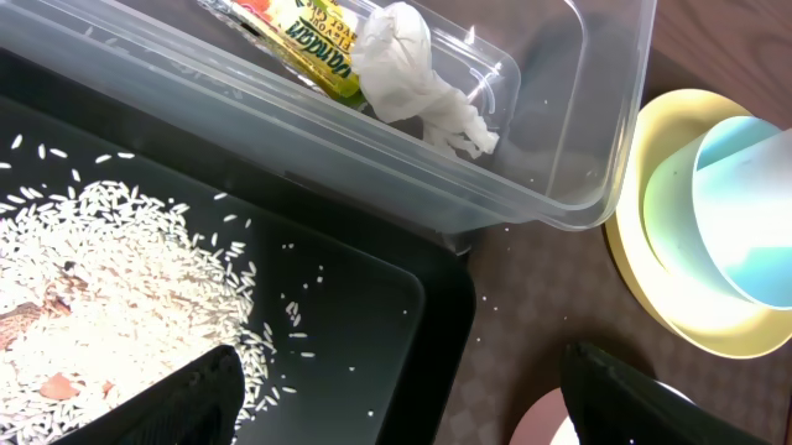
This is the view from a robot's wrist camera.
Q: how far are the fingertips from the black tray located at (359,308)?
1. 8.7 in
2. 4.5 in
2

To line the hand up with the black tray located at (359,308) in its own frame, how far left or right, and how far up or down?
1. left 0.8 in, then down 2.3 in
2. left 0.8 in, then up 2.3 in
1

